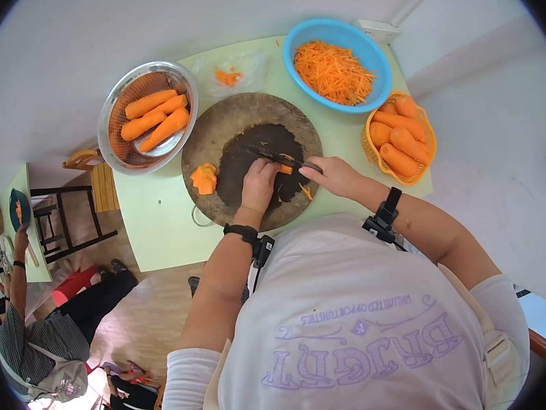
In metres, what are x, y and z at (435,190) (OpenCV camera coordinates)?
(1.920, -0.157, 1.911)

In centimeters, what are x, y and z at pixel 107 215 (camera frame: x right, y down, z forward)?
(-132.9, 9.9, 129.5)

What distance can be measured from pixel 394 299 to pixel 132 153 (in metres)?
0.64

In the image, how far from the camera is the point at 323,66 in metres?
0.41

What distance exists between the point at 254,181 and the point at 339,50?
46.3cm

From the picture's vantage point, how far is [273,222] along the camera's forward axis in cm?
50.0

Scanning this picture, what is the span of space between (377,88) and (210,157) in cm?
48.1

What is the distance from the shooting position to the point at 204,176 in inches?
17.57

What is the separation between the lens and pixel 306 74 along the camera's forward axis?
448 millimetres

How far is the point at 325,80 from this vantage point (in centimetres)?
42.6

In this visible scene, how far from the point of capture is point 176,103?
45.0cm

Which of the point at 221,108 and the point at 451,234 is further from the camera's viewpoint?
the point at 221,108

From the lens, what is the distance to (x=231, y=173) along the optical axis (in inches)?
19.10

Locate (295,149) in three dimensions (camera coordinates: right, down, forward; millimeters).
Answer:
(54, -132, 484)

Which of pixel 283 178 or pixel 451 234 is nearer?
pixel 451 234

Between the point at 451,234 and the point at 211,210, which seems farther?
the point at 211,210

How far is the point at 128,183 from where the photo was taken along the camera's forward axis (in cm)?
49.5

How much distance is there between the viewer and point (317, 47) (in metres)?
0.45

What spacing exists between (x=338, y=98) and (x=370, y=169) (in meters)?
0.22

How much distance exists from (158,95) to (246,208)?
392 mm

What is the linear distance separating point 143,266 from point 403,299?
0.64 m
